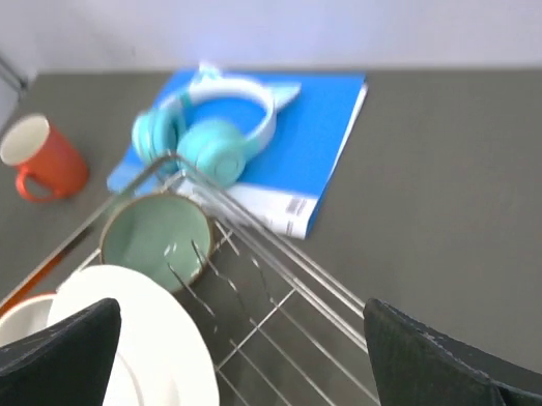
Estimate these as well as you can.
Prompt: If the robot picked up the plate @ column 163, row 351 and set it down at the blue book, would the object move farther from the camera or closer to the camera?
(a) closer
(b) farther
Response: b

Prompt: width of the cup less than 1 inch?
(a) Yes
(b) No
Response: b

Prompt: Relative to where the cup is, is the plate @ column 163, row 351 farther from the lens or closer to it?
(a) closer
(b) farther
Response: a

Prompt: If the robot picked up the plate @ column 163, row 351, which horizontal direction would it need to carry it to reach the cup?
(a) right
(b) left
Response: b

Prompt: Left or right: which way does the blue book travel to reach the plate @ column 163, row 351 in this shot?
(a) right
(b) left
Response: b

Prompt: quick one: does the mint green bowl @ column 153, row 230 move right or left to get to the blue book?
(a) left
(b) right
Response: b

Prompt: in the picture, is the mint green bowl @ column 153, row 230 down or up relative to the cup?
(a) down
(b) up
Response: a

Prompt: In the image, is the cup up or down from the plate @ column 163, row 351?
(a) up
(b) down
Response: a

